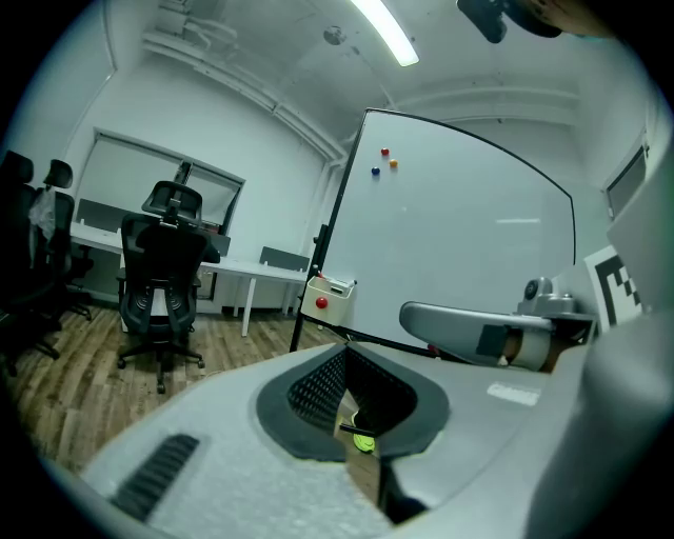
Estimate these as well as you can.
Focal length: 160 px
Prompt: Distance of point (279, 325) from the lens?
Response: Estimated at 206.3 centimeters.

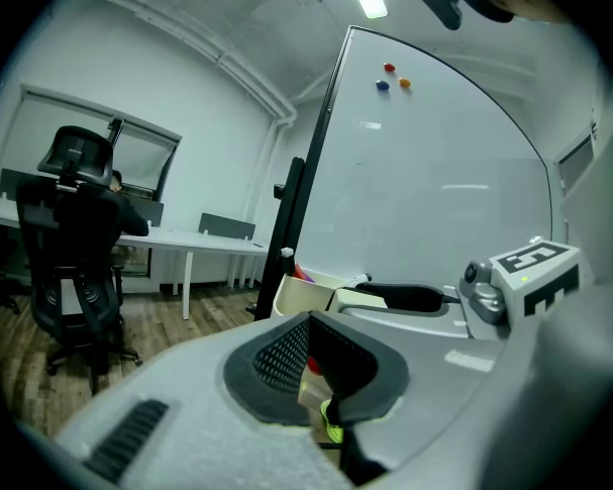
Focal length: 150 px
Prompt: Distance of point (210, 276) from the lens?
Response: Estimated at 189.2 centimeters.

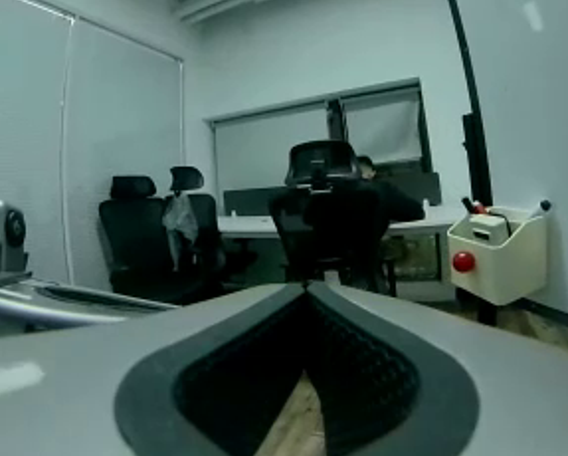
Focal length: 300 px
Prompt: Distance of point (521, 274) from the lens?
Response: Estimated at 34.3 centimeters.

